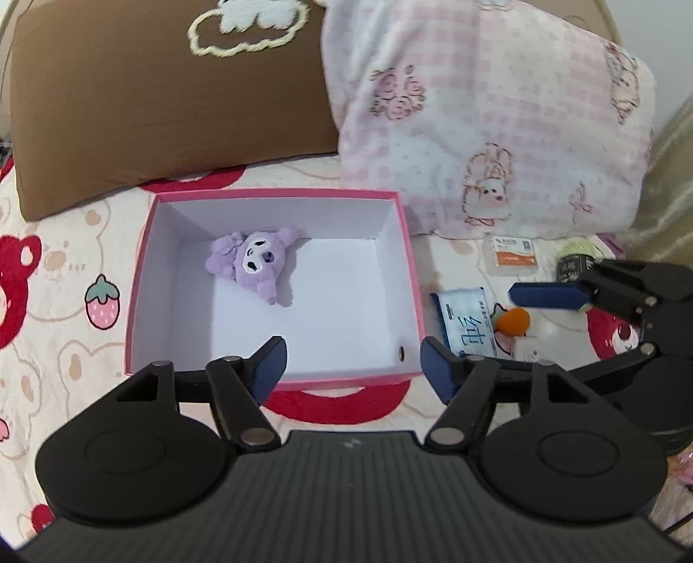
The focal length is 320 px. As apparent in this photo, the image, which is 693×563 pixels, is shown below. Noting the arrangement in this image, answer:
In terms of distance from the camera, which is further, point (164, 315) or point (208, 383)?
point (164, 315)

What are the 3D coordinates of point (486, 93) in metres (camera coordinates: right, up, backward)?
(0.182, 0.229, -0.356)

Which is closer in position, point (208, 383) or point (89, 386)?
point (208, 383)

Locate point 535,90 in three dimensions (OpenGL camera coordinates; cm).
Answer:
(26.0, 24.6, -34.6)

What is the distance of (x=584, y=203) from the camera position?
0.441 m

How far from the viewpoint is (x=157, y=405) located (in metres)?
0.064

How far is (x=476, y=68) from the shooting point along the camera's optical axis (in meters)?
0.335

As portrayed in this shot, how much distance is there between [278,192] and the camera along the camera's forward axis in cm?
36.1

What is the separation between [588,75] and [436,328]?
17.97 inches

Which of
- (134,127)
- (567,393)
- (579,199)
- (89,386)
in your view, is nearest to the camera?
(567,393)

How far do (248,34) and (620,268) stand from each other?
45.1cm

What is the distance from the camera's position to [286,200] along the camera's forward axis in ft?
1.216

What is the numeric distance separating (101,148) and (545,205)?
0.707m

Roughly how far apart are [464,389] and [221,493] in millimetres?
64

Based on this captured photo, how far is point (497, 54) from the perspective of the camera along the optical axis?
32.2 centimetres

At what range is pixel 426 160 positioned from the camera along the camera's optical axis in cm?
39.7

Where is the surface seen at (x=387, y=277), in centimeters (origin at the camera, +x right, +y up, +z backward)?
(4.7, -1.3, -39.6)

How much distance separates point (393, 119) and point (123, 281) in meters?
0.433

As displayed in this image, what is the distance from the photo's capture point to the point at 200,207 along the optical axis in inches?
14.31

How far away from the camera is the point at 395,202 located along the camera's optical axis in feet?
1.198

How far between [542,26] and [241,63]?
41.9 centimetres

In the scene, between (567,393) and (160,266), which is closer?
(567,393)

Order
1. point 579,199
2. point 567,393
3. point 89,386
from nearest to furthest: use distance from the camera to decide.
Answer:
point 567,393
point 89,386
point 579,199
